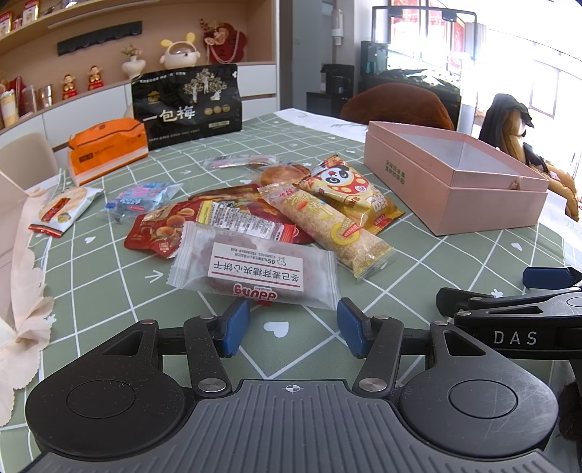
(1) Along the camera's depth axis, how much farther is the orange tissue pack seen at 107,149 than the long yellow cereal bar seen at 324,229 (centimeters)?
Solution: Around 16.2 centimetres, I think.
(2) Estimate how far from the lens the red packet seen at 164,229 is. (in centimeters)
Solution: 21.7 centimetres from the camera.
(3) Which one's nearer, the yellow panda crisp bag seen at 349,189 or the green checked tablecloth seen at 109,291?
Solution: The closer one is the green checked tablecloth.
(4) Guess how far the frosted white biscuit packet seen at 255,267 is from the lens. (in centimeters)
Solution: Depth: 16.2 centimetres.
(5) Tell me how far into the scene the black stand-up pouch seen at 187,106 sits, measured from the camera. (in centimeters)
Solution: Somewhere near 49.0 centimetres.
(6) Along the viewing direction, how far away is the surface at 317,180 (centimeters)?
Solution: Maybe 25.8 centimetres.
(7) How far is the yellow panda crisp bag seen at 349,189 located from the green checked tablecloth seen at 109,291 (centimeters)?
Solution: My estimate is 22.8 centimetres.
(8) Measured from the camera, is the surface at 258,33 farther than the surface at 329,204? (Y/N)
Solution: Y
